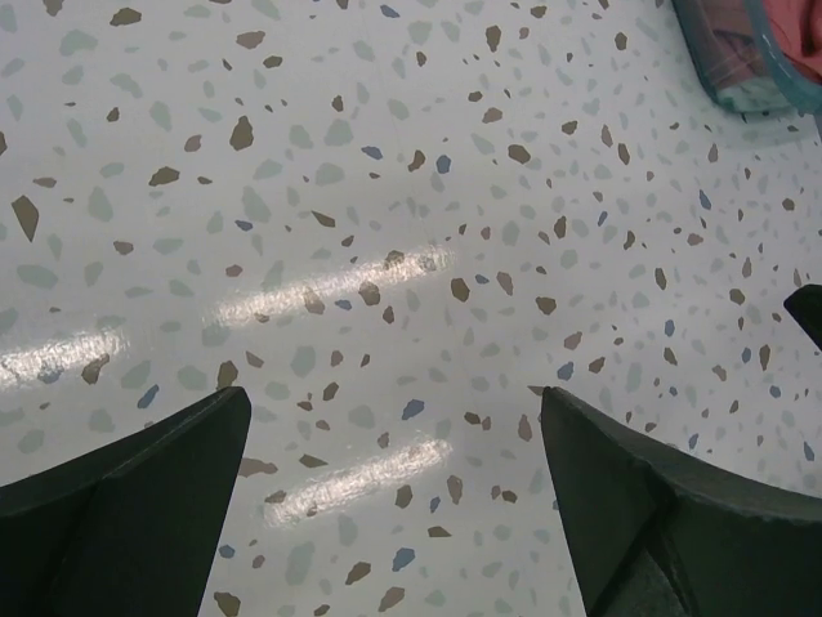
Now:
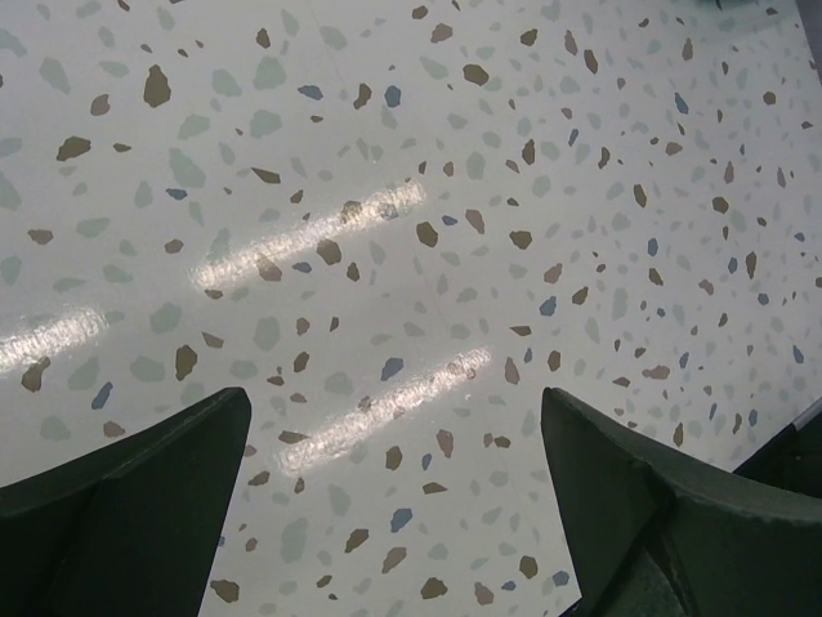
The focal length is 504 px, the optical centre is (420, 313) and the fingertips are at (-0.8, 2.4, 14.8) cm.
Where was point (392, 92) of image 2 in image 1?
[443, 160]
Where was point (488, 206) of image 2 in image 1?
[519, 271]
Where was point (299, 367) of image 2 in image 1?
[328, 396]
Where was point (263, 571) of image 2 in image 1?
[266, 590]
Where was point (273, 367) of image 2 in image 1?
[304, 393]
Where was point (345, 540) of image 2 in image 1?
[348, 571]
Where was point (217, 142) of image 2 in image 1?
[285, 185]
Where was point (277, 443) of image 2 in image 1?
[297, 465]
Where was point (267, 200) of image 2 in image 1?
[321, 240]
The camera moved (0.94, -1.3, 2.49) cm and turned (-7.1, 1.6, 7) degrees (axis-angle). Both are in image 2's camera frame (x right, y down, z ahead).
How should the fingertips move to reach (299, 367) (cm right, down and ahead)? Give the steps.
In image 1: (328, 396)
Lens distortion: small
Without the rotation = (328, 396) rotated by (7.1, -1.6, -7) degrees = (322, 345)
Disparity in x = 322 - 299 = 23 px
Pixels from centre = 322 - 420 = -98 px
Depth = (focal length * move right - pixels from centre * move ahead) / disparity = (504 * 0.94 - (-98) * 2.49) / 23 = (473.76 - (-244.02)) / 23 = 717.78 / 23 = 31.2 cm
Right of the camera = (x - centre x) * depth / focal length = (299 - 420) * 31.2 / 504 = -7.5 cm
Down from the camera = (y - centre y) * depth / focal length = (367 - 313) * 31.2 / 504 = 3.3 cm
Offset = (right, down, depth) - fingertips = (-7.5, 3.3, 31.2) - (-0.8, 2.4, 14.8) = (-6.7, 0.9, 16.4) cm
Is that point where the fingertips would close? no
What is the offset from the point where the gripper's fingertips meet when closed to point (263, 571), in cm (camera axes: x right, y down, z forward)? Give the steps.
In image 1: (266, 590)
Lens distortion: small
Without the rotation = (266, 590) rotated by (7.1, -1.6, -7) degrees = (290, 532)
Disparity in y = 532 - 571 = -39 px
Pixels from centre = 532 - 313 = 219 px
Depth = (focal length * move down - pixels from centre * move ahead) / disparity = (504 * (-1.3) - 219 * 2.49) / (-39) = (-655.2 - 545.31) / (-39) = -1200.51 / (-39) = 30.8 cm
Right of the camera ~ -9.7 cm
Down from the camera ~ 16.0 cm
Offset = (right, down, depth) - fingertips = (-9.7, 16.0, 30.8) - (-0.8, 2.4, 14.8) = (-8.9, 13.6, 16.0) cm
Is that point where the fingertips would close? no
